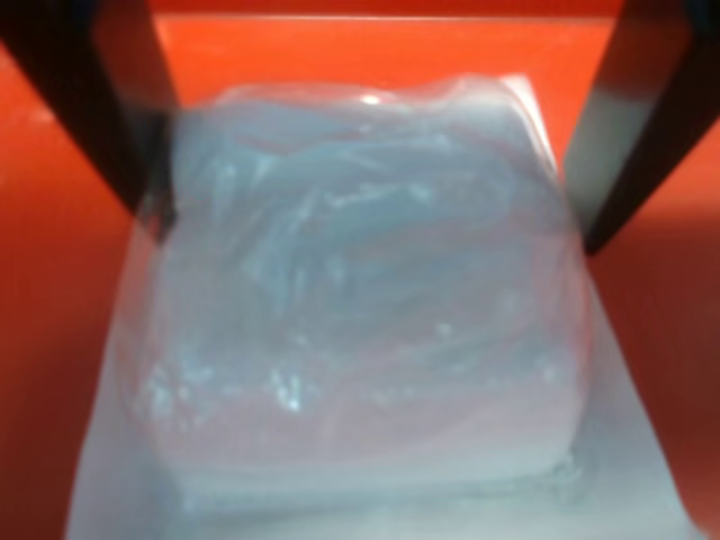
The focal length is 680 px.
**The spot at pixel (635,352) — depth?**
Around 94 millimeters.

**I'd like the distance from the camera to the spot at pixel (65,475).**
It's 89 millimeters away.

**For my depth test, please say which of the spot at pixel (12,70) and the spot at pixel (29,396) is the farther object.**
The spot at pixel (12,70), I'd say.

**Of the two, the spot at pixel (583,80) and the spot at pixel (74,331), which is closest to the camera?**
The spot at pixel (74,331) is nearer.

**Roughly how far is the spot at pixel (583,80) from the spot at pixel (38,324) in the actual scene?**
About 108 millimeters apart.

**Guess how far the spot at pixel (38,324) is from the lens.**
The spot at pixel (38,324) sits about 110 millimeters away.

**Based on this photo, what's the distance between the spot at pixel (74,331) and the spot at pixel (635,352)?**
I'd say 83 millimeters.

